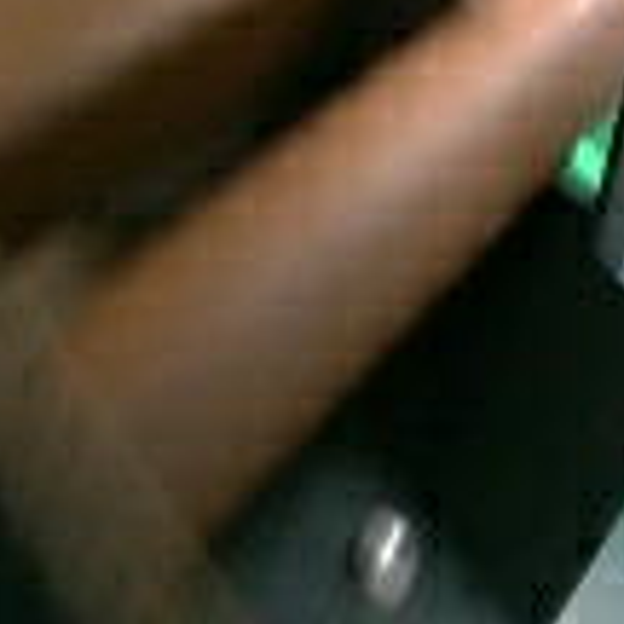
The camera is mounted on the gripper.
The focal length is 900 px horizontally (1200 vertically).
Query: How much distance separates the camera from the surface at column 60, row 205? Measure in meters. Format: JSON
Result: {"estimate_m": 0.120}
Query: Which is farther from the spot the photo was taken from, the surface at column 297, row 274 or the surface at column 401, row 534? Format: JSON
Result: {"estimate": "surface at column 401, row 534"}
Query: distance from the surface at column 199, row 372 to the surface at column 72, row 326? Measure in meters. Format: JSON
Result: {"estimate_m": 0.014}
